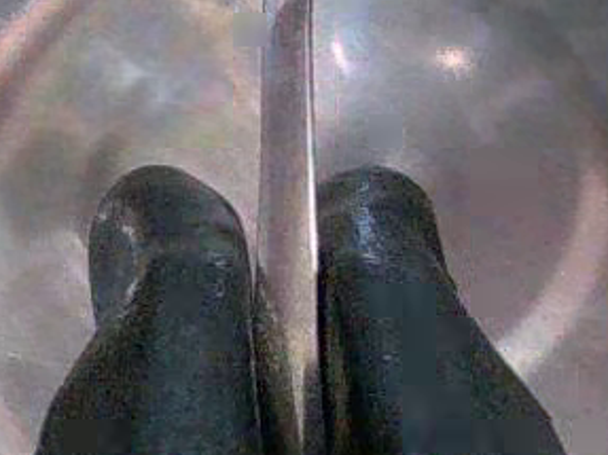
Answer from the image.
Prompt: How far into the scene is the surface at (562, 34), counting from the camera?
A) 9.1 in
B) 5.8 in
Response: B) 5.8 in

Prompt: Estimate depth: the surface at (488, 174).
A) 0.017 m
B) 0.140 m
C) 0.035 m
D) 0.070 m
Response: B) 0.140 m

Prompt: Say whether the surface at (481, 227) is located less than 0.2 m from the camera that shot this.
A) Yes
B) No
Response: A) Yes

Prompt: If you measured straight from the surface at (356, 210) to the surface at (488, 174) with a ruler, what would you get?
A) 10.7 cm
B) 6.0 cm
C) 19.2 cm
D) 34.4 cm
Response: B) 6.0 cm

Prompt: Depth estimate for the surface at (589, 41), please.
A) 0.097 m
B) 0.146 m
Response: B) 0.146 m

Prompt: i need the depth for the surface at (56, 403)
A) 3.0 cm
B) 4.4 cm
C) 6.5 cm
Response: C) 6.5 cm

